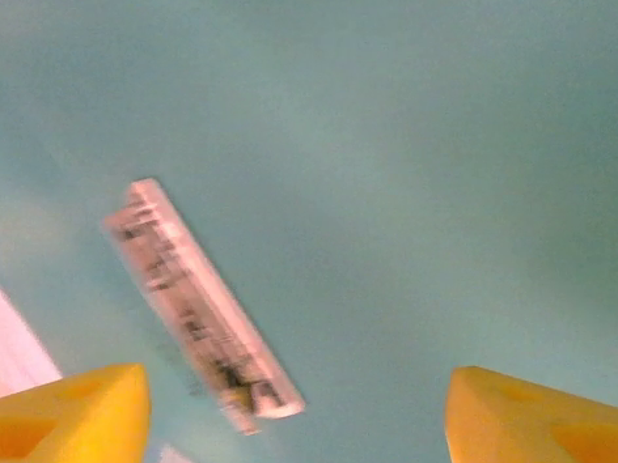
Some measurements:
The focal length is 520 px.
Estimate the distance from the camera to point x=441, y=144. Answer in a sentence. The distance between the lens and point x=441, y=144 is 10.2 cm.
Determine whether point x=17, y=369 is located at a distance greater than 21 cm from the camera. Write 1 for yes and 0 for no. 1
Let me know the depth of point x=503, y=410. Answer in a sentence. The distance between the lens and point x=503, y=410 is 7.5 cm.
